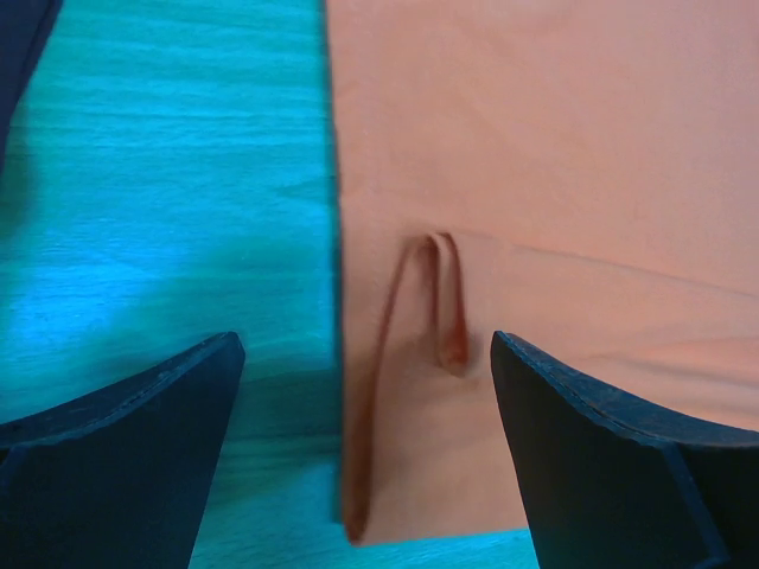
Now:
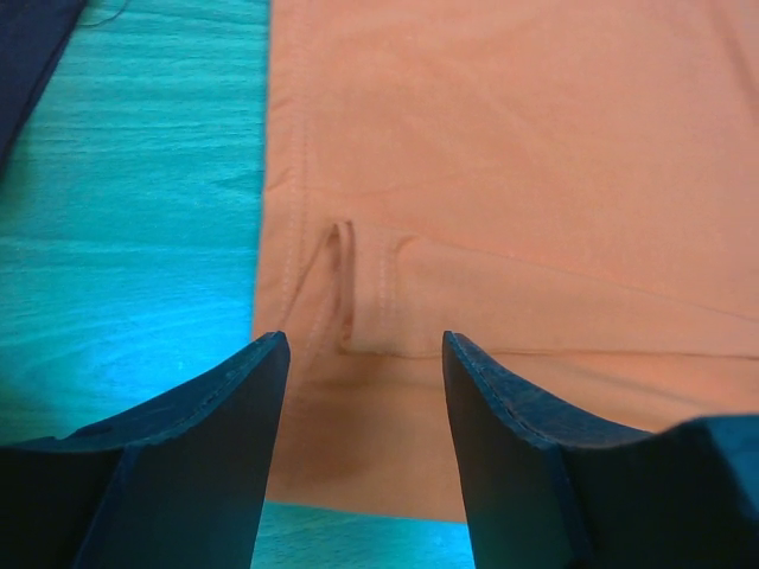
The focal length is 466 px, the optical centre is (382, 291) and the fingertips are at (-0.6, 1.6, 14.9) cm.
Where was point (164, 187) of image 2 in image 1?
[213, 196]
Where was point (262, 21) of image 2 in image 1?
out of view
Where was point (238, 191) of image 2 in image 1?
[303, 201]
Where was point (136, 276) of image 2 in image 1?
[189, 308]
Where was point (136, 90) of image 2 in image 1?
[168, 65]
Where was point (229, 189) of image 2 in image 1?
[292, 198]
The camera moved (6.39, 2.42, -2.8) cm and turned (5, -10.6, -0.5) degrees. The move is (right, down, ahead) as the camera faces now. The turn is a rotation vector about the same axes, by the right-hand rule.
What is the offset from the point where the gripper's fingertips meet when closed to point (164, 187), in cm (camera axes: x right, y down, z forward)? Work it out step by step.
In image 1: (213, 196)
Lens distortion: small
Corrected for the turn = (213, 196) rotated by (-5, 10.6, 0.5) degrees = (308, 240)
Parallax in x = 308 - 164 = 144 px
Pixels from centre = 308 - 382 = -74 px
Depth = (focal length · move right - pixels from centre · move ahead) / parallax = (466 · 6.39 - (-74) · (-2.8)) / 144 = (2977.74 - 207.2) / 144 = 2770.54 / 144 = 19.2 cm
Right of the camera = (x - centre x) · depth / focal length = (164 - 382) · 19.2 / 466 = -9.0 cm
Down from the camera = (y - centre y) · depth / focal length = (187 - 291) · 19.2 / 466 = -4.3 cm
Offset = (right, down, depth) - fingertips = (-9.0, -4.3, 19.2) - (-0.6, 1.6, 14.9) = (-8.4, -5.9, 4.3) cm
Between the fingers? no
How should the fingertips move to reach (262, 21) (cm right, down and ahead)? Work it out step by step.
In image 1: out of view, so can't triangulate
Depth ≈ 20.8 cm
Right of the camera ≈ -5.4 cm
Down from the camera ≈ -12.2 cm
Offset = (right, down, depth) - fingertips = (-5.4, -12.2, 20.8) - (-0.6, 1.6, 14.9) = (-4.8, -13.8, 5.9) cm
Between the fingers? no
